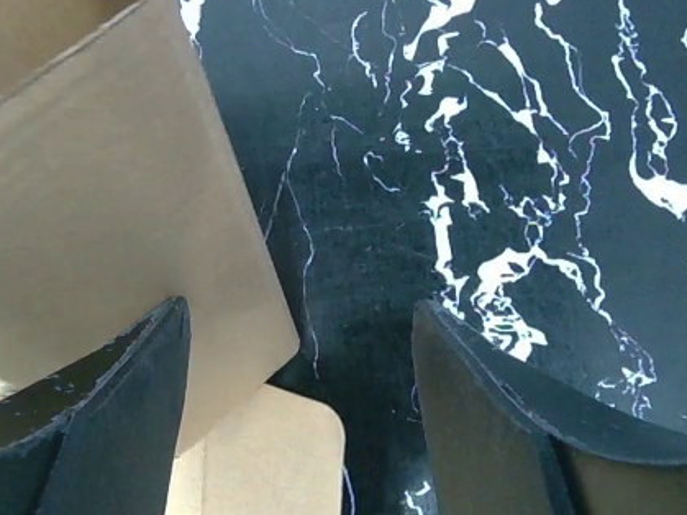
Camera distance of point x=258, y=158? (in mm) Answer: Close to 298 mm.
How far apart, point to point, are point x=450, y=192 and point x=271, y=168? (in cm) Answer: Straight line: 8.2 cm.
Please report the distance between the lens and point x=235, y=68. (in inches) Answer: It's 12.1 in away.
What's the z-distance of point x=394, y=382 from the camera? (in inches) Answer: Point x=394, y=382 sits about 10.9 in away.
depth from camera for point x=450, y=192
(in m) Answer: About 0.291 m from the camera.
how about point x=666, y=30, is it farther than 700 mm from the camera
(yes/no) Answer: no
